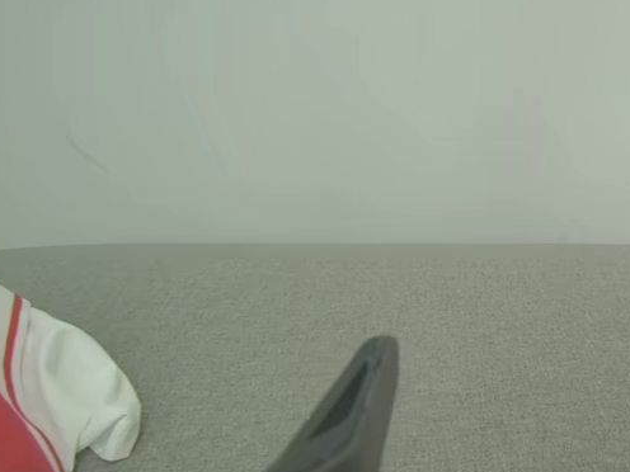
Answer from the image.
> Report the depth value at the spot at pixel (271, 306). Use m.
0.377
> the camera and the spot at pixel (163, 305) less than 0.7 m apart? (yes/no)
Yes.
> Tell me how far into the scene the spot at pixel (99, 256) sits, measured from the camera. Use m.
0.477
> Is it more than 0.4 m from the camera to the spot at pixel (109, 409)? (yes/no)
No.
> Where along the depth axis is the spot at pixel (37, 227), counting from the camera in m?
0.678
